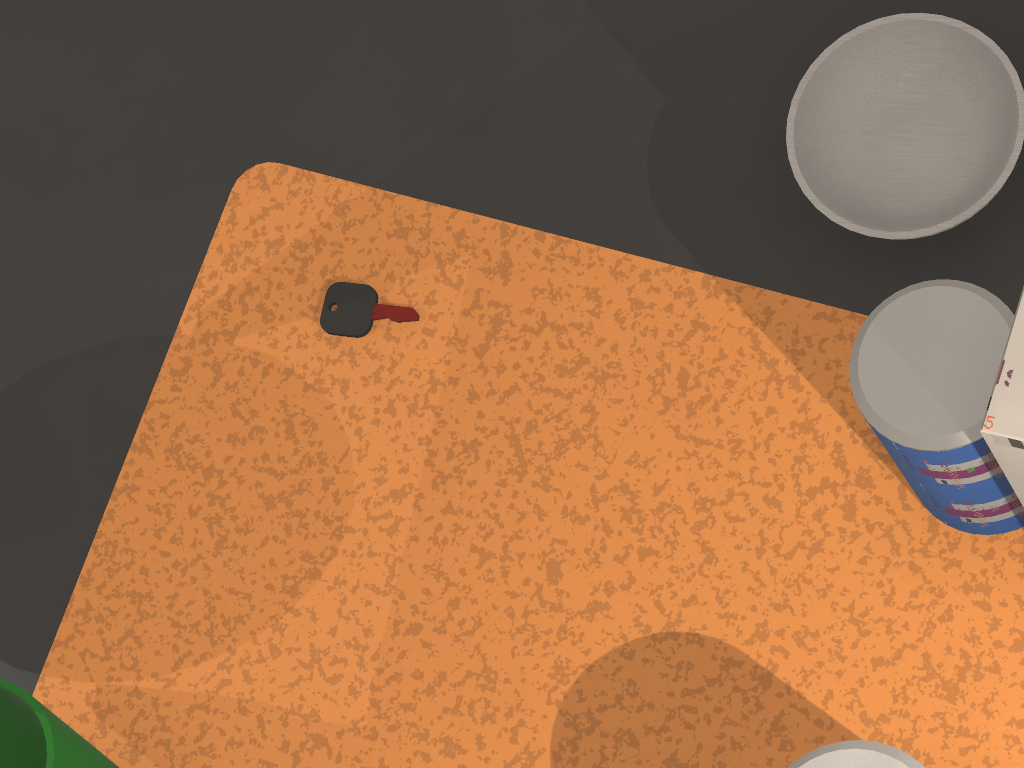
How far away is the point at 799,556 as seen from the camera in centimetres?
138.4

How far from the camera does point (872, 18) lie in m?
1.448

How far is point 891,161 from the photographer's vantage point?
1421 mm

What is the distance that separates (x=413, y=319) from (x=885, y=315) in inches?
10.30

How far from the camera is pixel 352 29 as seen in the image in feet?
4.988

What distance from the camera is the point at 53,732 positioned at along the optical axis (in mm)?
1332

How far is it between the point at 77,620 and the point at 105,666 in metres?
0.025

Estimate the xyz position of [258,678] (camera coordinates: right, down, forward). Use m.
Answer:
(-0.105, 0.122, 1.437)

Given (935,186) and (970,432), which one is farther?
(935,186)

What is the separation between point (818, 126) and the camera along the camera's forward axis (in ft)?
4.665

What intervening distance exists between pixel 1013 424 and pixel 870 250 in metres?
0.263

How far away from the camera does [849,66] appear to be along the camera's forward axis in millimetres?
1423

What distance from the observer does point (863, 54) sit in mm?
1422

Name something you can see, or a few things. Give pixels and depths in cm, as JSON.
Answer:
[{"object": "key", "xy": [358, 310], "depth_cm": 147.3}, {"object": "can", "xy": [938, 398], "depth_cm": 125.8}]

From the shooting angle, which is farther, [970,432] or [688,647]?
[688,647]

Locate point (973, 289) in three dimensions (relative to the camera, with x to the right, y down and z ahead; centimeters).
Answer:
(16.9, -3.5, 126.8)

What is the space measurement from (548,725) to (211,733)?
146 mm

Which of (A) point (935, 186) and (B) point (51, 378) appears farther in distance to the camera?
(B) point (51, 378)
